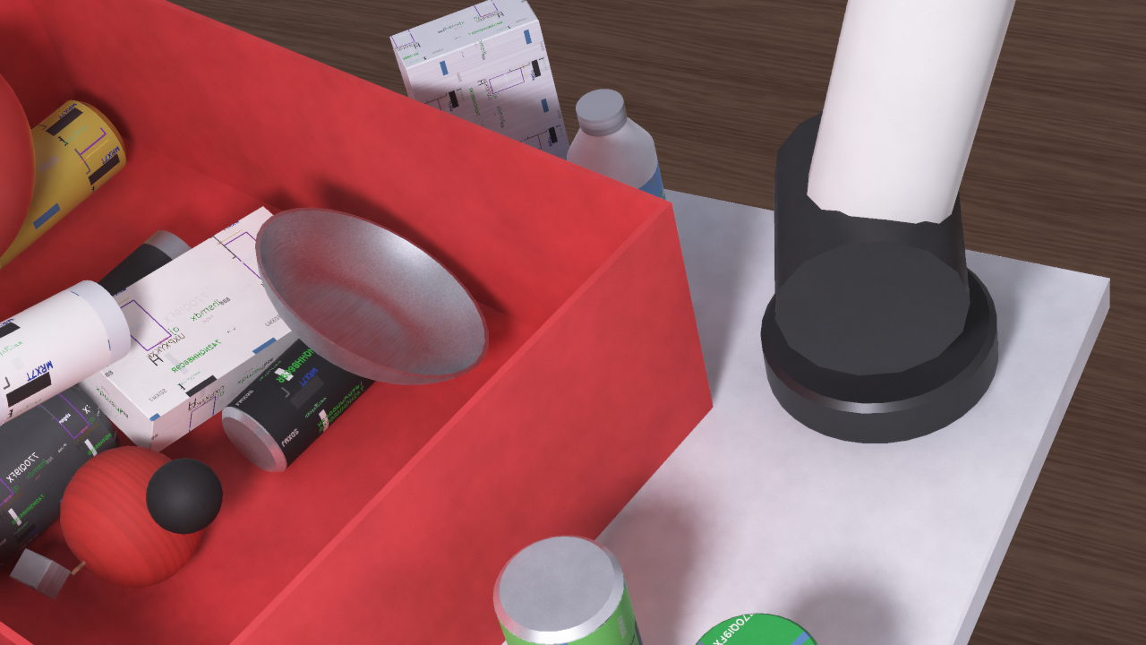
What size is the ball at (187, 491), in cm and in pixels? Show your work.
Physical size ~ 4.2 cm
Opposite edges: (157, 523), (210, 469)
Size in pixels = sqrt((210 - 157)**2 + (523 - 469)**2) = 76 px
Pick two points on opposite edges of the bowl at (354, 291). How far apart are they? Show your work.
Physical size ~ 15.2 cm
Opposite edges: (256, 238), (481, 361)
Size in pixels = sqrt((481 - 256)**2 + (361 - 238)**2) = 256 px
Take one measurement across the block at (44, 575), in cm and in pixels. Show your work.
Physical size ~ 2.8 cm
Opposite edges: (18, 562), (62, 584)
Size in pixels = sqrt((62 - 18)**2 + (584 - 562)**2) = 49 px
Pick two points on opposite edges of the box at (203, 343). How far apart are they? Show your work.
Physical size ~ 9.6 cm
Opposite edges: (155, 271), (237, 394)
Size in pixels = sqrt((237 - 155)**2 + (394 - 271)**2) = 148 px
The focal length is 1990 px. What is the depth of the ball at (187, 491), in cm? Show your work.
Distance from the camera = focal length * physical size / size in pixels = 1990 * 4.2 / 76 = 110.0 cm
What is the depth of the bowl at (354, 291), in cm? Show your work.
Distance from the camera = focal length * physical size / size in pixels = 1990 * 15.2 / 256 = 118.2 cm
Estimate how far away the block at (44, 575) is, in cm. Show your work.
Distance from the camera = focal length * physical size / size in pixels = 1990 * 2.8 / 49 = 113.7 cm
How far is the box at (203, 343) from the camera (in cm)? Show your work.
Distance from the camera = focal length * physical size / size in pixels = 1990 * 9.6 / 148 = 129.1 cm
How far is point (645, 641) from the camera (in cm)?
109.7
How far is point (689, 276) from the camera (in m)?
1.289
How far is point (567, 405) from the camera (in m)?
1.078
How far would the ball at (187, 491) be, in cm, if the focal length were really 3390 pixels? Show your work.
Distance from the camera = focal length * physical size / size in pixels = 3390 * 4.2 / 76 = 187.3 cm
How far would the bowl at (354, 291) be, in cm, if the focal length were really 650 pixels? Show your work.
Distance from the camera = focal length * physical size / size in pixels = 650 * 15.2 / 256 = 38.6 cm
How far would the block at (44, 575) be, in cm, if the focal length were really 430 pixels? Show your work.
Distance from the camera = focal length * physical size / size in pixels = 430 * 2.8 / 49 = 24.6 cm
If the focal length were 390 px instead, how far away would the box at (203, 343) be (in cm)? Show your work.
Distance from the camera = focal length * physical size / size in pixels = 390 * 9.6 / 148 = 25.3 cm
